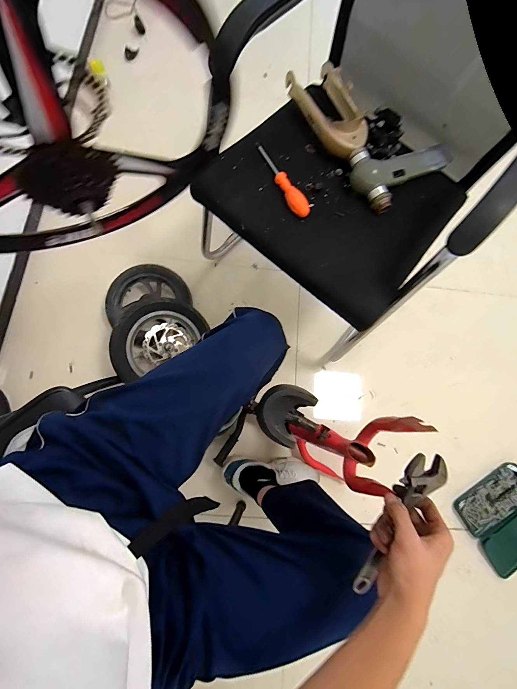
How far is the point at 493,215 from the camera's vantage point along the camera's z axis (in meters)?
0.45

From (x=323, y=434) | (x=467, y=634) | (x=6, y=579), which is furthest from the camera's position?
(x=467, y=634)

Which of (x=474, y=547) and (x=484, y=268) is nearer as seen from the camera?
(x=474, y=547)

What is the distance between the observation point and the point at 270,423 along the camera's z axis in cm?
54.0

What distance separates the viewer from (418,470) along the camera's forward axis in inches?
14.52

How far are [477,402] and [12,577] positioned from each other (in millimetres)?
1192

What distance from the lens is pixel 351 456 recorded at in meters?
0.59

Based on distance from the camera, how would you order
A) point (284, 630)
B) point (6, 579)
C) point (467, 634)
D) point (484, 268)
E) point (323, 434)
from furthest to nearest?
point (484, 268)
point (467, 634)
point (323, 434)
point (284, 630)
point (6, 579)

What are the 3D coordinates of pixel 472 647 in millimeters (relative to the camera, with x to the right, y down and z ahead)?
(611, 866, 892)

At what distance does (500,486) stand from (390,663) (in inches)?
35.49

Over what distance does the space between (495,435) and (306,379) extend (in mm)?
624

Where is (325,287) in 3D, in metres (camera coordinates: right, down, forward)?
(0.131, -0.112, 0.615)

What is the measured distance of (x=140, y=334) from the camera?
3.111 feet

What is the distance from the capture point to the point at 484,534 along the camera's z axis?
3.000 ft

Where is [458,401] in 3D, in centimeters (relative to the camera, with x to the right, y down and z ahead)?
(65.0, 18.6, 101.7)

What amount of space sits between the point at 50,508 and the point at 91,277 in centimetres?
90.8

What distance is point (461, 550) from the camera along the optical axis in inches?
36.52

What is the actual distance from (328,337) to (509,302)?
0.69 meters

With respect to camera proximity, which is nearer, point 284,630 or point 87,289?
point 284,630

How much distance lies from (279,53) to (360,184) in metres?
1.02

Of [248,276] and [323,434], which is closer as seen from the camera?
[323,434]

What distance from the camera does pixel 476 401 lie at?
40.12 inches

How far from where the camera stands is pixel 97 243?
3.313 ft
